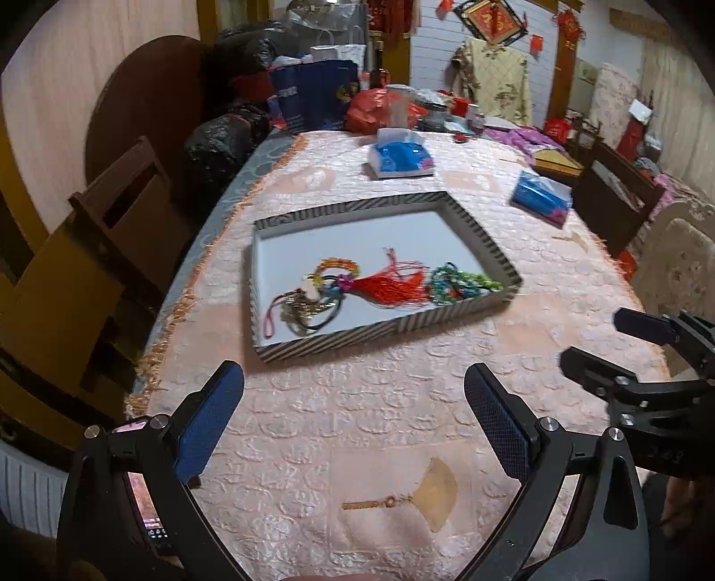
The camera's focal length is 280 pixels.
Operator: Could you estimate how far the striped shallow box seen at (340, 338) is from the camera?
Robot: 10.9 inches
Operator: Could you estimate how far the red tassel charm seen at (393, 286) is from the camera?
Robot: 13.7 inches
Operator: Could you estimate how far point (250, 506) is from the camera?
Robot: 7.3 inches
Operator: Could you estimate how far point (279, 185) is from the camera?
Robot: 21.4 inches
Operator: Could you estimate how far point (190, 228) is from the camera?
Robot: 33.1 inches
Operator: Could you estimate how far point (183, 223) is from the camera?
Robot: 31.7 inches
Operator: Checking: how far is point (227, 306) from my camera right now?
Robot: 13.3 inches
